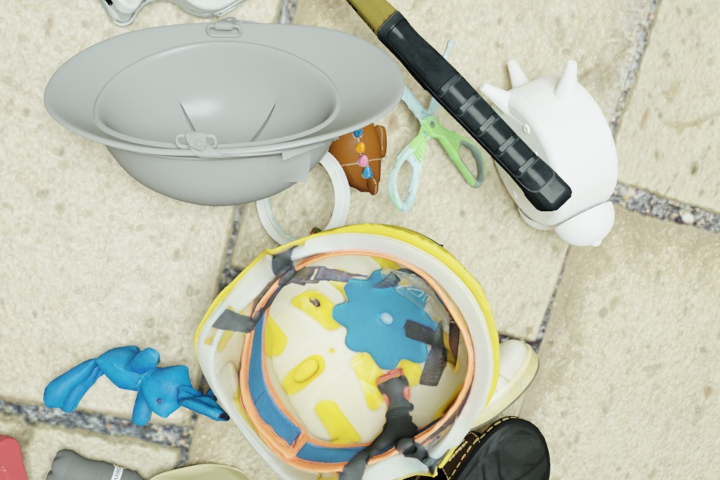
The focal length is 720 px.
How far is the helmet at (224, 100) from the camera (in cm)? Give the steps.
Edge pixels: (44, 95), (401, 95)
Physical size ~ 28.9 cm
Size in the image = 401 - 44 = 357 px
Distance = focal length * physical size / size in the image = 720 * 28.9 / 357 = 58.3 cm
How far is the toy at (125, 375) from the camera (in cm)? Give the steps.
Edge pixels: (44, 390), (228, 415)
Physical size ~ 16.7 cm
Size in the image = sqrt((228 - 44)**2 + (415 - 390)**2) = 186 px
Distance = focal length * physical size / size in the image = 720 * 16.7 / 186 = 64.6 cm
